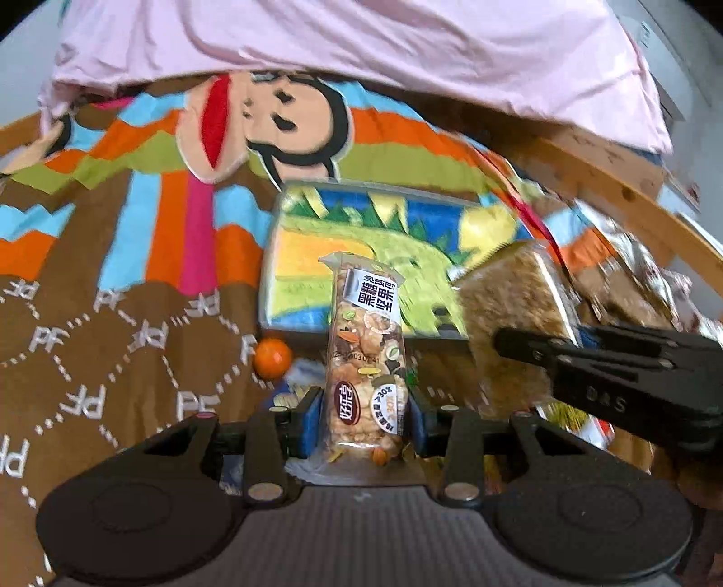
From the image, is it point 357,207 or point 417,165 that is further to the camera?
point 417,165

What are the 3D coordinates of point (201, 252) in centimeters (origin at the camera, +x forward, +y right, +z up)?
(31.7, -17.0, 6.4)

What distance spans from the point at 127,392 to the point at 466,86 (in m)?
0.751

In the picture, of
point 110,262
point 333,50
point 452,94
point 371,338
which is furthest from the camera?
point 452,94

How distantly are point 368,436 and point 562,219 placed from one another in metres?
0.572

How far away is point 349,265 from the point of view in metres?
0.192

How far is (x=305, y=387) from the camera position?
0.810 ft

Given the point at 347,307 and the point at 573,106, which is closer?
the point at 347,307

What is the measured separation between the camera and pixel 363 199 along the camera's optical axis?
0.463 meters

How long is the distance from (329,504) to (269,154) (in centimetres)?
48.5

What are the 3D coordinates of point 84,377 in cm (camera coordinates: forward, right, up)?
(17.9, -20.5, -4.7)

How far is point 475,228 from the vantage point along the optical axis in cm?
48.9

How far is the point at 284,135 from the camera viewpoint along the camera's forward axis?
45.7 cm

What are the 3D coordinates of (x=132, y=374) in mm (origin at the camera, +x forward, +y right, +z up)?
(193, -163, -43)

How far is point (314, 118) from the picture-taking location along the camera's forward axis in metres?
0.486

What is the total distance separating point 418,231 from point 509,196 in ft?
0.815

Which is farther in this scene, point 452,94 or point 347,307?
point 452,94

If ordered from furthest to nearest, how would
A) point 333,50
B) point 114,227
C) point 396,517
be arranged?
point 333,50 → point 114,227 → point 396,517

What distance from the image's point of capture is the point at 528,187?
594 mm

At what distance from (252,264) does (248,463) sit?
27.2 centimetres

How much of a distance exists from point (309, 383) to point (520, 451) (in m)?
0.199

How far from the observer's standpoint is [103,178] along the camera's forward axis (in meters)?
0.315

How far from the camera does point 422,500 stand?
0.057 metres
